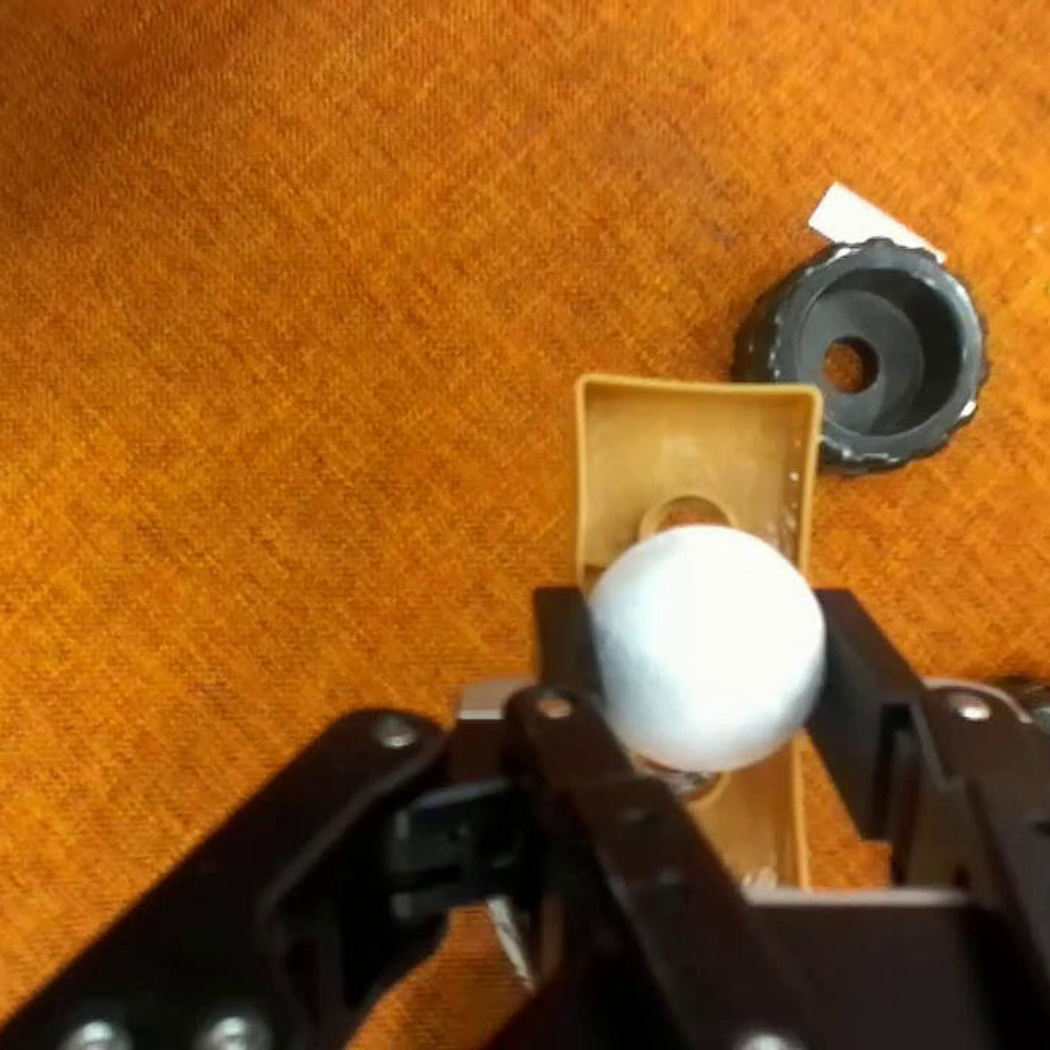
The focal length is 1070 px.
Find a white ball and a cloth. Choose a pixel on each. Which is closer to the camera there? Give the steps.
White ball: at (700, 603), depth ≈ 15.2 cm
Cloth: at (91, 347), depth ≈ 29.4 cm
Compare the depths: 15.2 < 29.4
Answer: white ball
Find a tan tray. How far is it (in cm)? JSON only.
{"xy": [700, 449], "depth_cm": 19.1}
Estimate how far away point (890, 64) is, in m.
0.301
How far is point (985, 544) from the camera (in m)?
0.303
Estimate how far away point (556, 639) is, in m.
0.148
